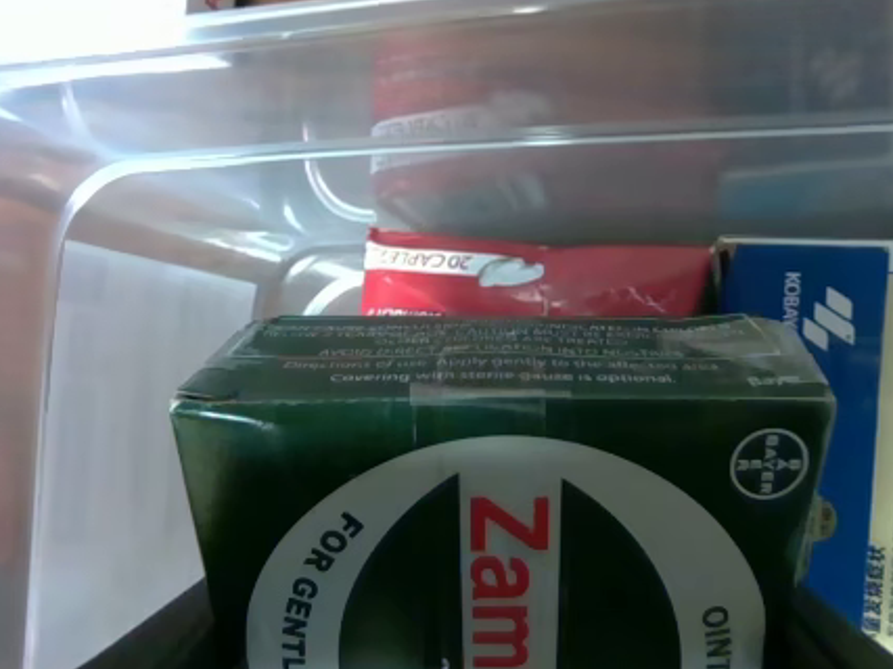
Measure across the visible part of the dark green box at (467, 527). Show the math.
Actual size ≈ 6.1 cm
Opposite edges: (197, 527), (804, 527)
Size in the image = 804 − 197 = 607 px
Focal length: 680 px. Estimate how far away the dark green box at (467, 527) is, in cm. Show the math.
Distance = focal length × actual size / size in the image = 680 × 6.1 / 607 = 6.8 cm
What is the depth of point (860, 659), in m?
0.065
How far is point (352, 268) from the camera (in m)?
0.183
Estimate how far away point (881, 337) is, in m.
0.121
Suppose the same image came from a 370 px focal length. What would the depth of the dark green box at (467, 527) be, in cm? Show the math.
Distance = focal length × actual size / size in the image = 370 × 6.1 / 607 = 3.7 cm
